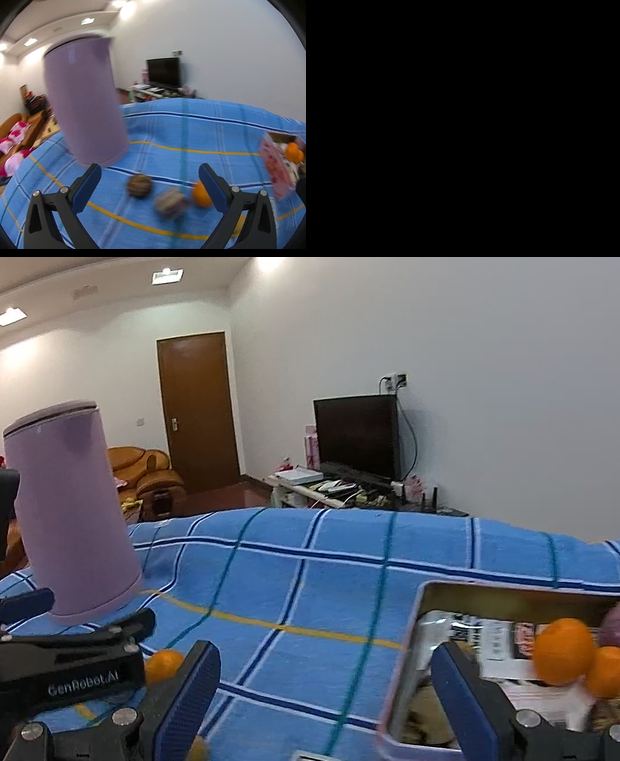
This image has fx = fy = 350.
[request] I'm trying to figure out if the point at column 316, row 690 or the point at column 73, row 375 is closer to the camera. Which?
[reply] The point at column 316, row 690 is in front.
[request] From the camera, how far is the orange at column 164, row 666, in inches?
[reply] About 8.0 inches.
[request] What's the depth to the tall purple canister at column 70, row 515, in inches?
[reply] It's about 11.6 inches away.
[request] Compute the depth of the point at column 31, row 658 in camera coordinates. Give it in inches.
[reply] Close to 4.4 inches.
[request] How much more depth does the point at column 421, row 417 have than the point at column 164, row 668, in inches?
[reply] Estimated 57.7 inches.
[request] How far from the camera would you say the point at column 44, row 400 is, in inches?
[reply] About 126.5 inches.
